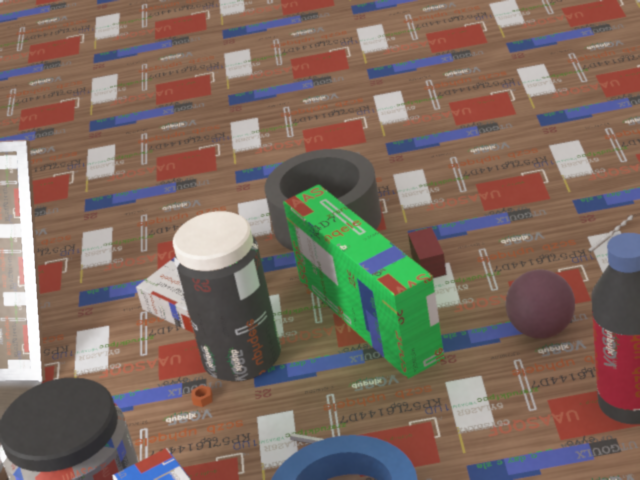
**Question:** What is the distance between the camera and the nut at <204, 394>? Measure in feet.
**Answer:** 4.0

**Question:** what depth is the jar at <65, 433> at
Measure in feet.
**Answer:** 3.2

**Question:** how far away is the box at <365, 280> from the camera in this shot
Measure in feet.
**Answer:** 3.9

